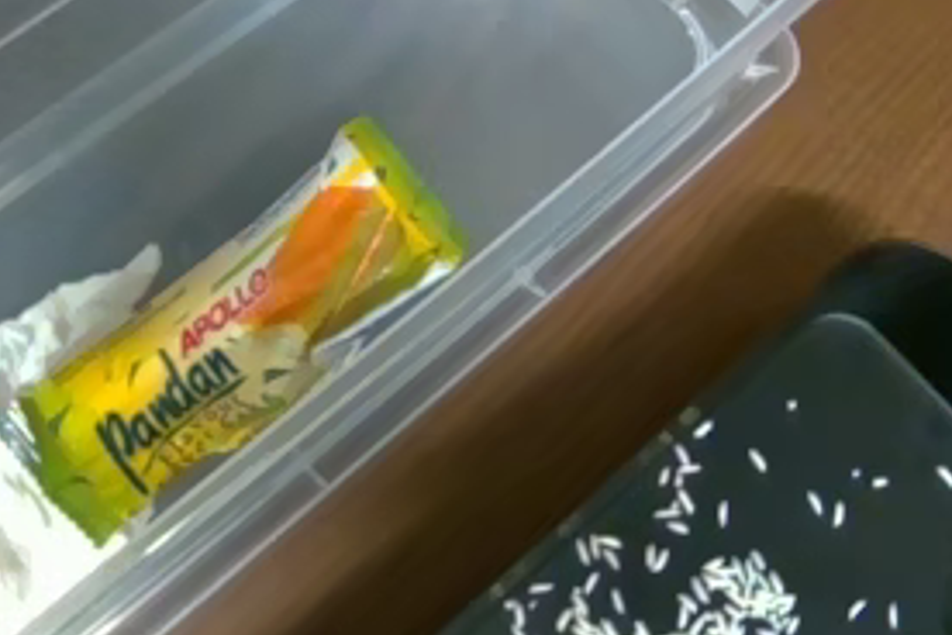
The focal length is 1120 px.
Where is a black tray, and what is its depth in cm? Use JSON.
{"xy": [912, 408], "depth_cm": 32.3}
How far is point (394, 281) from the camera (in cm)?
32.0
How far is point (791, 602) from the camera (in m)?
0.301
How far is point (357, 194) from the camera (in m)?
0.325
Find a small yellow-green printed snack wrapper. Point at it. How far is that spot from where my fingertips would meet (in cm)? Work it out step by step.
Where the fingertips would meet: pixel (373, 607), depth ≈ 9.5 cm
Small yellow-green printed snack wrapper: pixel (198, 374), depth ≈ 30.1 cm
Forward = object depth - fingertip depth = 30.1 - 9.5 = 20.6 cm
Right of the fingertips ≈ -4.8 cm
Down from the fingertips ≈ 1.3 cm
Total distance = √(forward² + right² + down²) = √(20.6² + (-4.8)² + 1.3²) = 21.2 cm
